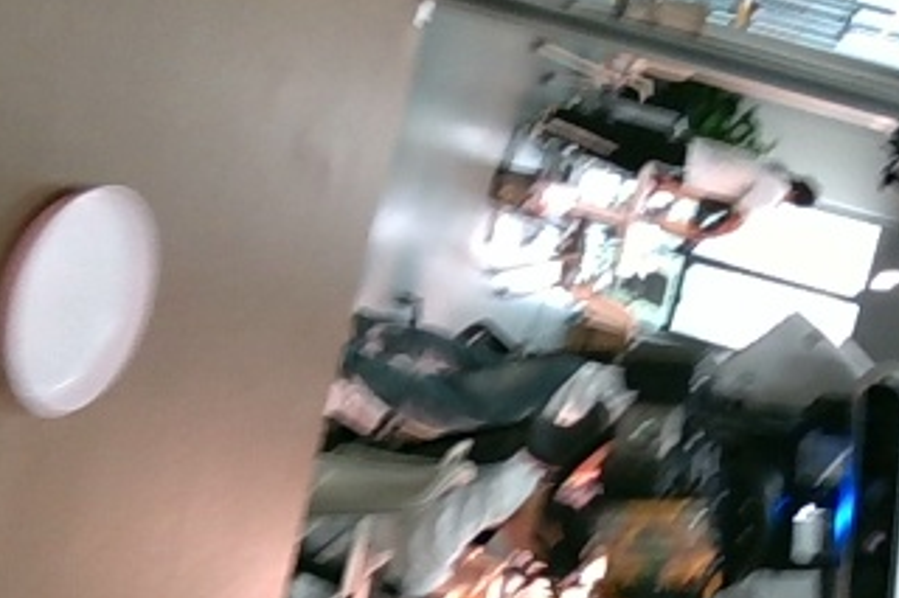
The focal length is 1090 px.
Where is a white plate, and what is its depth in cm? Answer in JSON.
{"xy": [77, 287], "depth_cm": 86.9}
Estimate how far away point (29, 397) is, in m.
0.84
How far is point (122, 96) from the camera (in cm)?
87.1
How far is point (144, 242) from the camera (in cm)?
95.2
